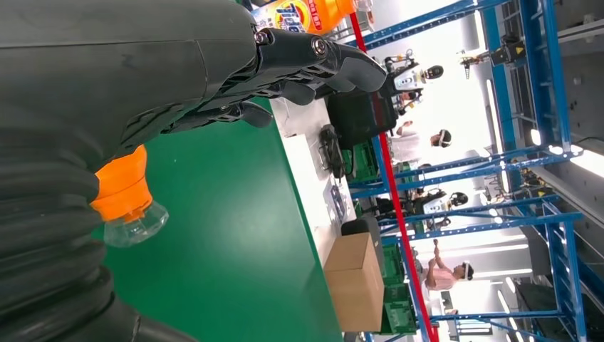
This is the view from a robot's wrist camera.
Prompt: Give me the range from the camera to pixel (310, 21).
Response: 521 mm

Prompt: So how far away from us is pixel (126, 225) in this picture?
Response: 278 mm

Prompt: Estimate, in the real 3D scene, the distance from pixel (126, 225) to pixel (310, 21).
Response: 428 mm

